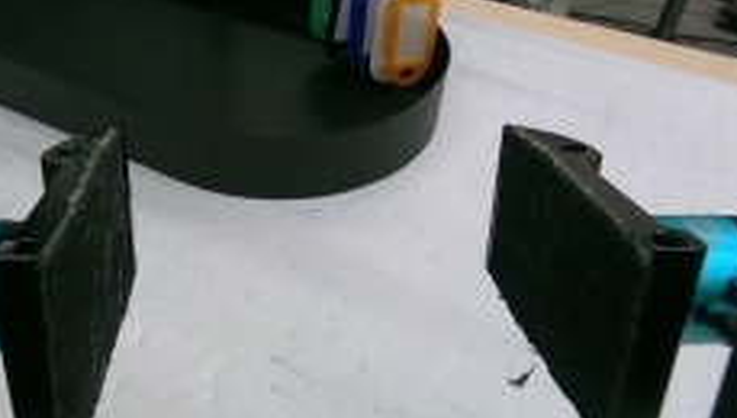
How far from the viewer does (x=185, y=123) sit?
255mm

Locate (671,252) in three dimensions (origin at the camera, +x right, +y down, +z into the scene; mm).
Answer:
(31, 5, 80)

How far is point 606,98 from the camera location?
1.167 feet

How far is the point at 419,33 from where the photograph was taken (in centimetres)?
30.7

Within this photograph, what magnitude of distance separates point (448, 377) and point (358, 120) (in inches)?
5.36

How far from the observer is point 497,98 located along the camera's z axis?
13.66 inches

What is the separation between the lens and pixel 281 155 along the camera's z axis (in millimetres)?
258

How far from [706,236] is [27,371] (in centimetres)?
8.1

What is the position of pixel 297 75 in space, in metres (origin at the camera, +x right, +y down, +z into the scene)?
(-0.035, -0.065, 0.342)

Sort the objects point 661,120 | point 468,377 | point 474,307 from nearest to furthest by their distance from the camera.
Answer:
point 468,377, point 474,307, point 661,120

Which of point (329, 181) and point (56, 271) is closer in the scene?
point (56, 271)

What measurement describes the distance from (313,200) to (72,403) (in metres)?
0.196

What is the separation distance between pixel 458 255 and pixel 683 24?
6.264ft

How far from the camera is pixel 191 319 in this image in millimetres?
221

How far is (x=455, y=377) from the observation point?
0.217m

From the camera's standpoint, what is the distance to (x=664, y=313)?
8.2 centimetres

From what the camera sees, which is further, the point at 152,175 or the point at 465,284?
the point at 152,175

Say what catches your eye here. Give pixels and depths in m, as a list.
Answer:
- black oval tray (127,27): 0.366 m
